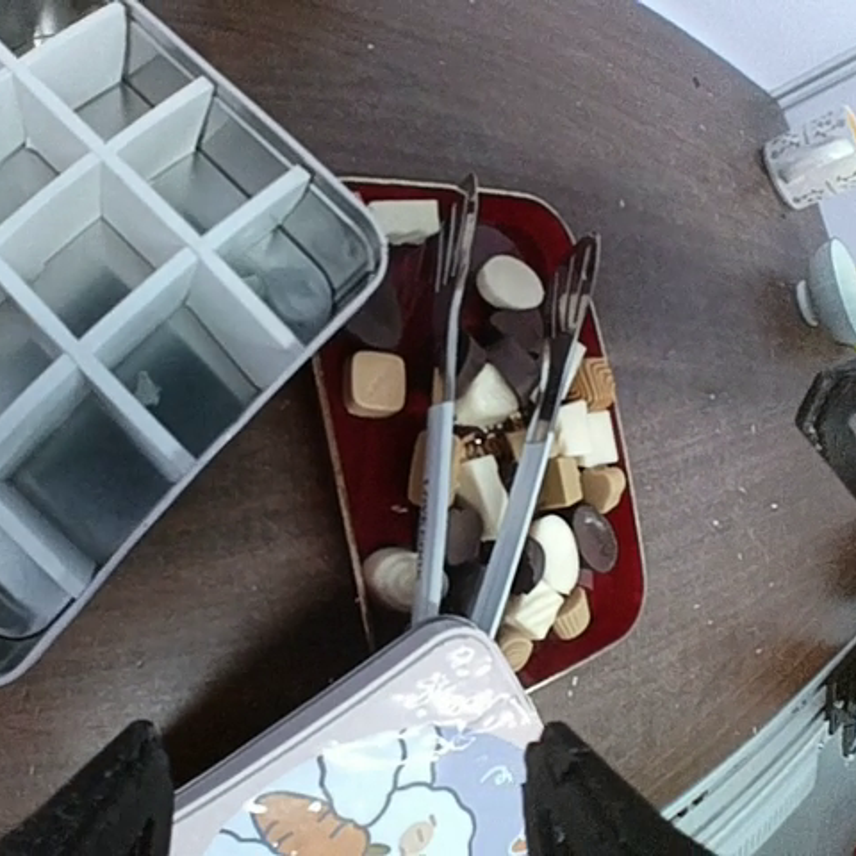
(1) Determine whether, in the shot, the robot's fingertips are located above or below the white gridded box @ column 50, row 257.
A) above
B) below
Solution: B) below
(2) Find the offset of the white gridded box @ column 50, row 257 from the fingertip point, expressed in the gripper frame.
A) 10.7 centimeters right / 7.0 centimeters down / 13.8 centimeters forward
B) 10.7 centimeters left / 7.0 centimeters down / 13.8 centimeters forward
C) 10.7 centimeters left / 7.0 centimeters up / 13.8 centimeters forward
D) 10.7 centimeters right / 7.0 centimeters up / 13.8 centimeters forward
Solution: C) 10.7 centimeters left / 7.0 centimeters up / 13.8 centimeters forward
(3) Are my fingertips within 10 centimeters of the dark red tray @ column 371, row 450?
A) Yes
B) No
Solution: B) No
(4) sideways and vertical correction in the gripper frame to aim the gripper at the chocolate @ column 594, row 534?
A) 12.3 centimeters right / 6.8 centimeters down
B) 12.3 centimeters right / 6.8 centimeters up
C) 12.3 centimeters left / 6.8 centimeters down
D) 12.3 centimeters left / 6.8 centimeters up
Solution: A) 12.3 centimeters right / 6.8 centimeters down
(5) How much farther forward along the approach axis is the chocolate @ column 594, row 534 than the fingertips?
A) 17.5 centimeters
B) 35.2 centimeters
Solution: A) 17.5 centimeters
